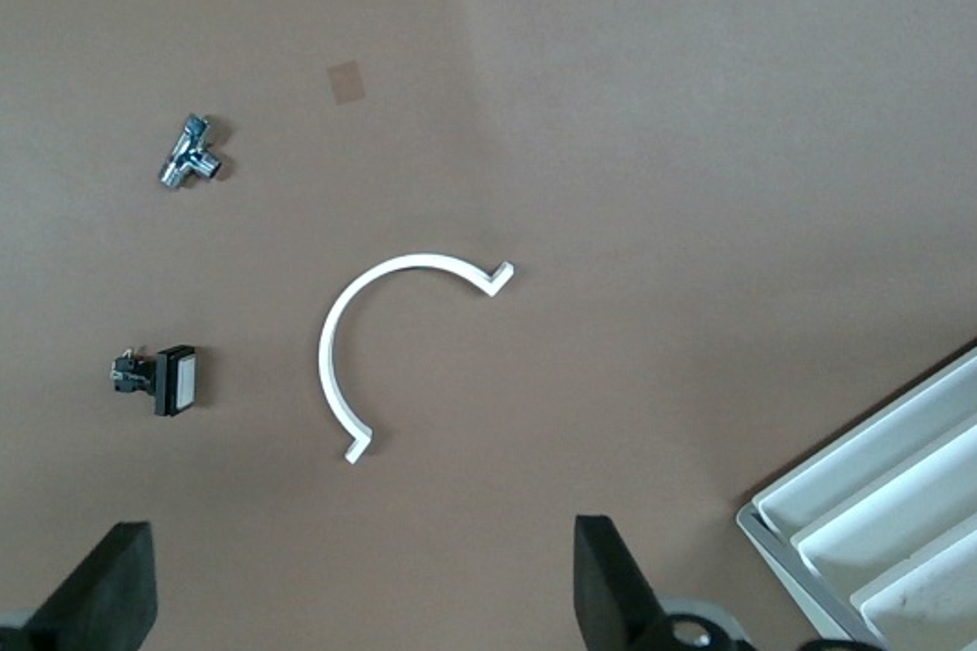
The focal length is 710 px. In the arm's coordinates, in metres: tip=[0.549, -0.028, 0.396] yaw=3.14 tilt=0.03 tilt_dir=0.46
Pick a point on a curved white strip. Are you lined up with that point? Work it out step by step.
Curved white strip: at (417, 261)
Spot straight below the gripper: (413, 292)
Offset right in the picture ≈ 0.004 m
Offset up in the picture ≈ 0.026 m
Picture right, in the arm's axes = (cos(yaw), sin(yaw)) = (cos(3.14), sin(3.14)) = (-1.000, 0.002)
Picture up, in the arm's axes = (-sin(yaw), cos(yaw)) = (-0.002, -1.000)
Move = offset right · picture right + offset up · picture up = 0.004 · (-1.000, 0.002) + 0.026 · (-0.002, -1.000) = (-0.004, -0.026) m
Target = tip + move = (0.549, -0.028) + (-0.004, -0.026) = (0.545, -0.054) m
Length of the move = √((-0.004)² + (-0.026)²) = 0.026 m
Lined up (within 0.02 m)? 0.026 ≥ 0.02, so no
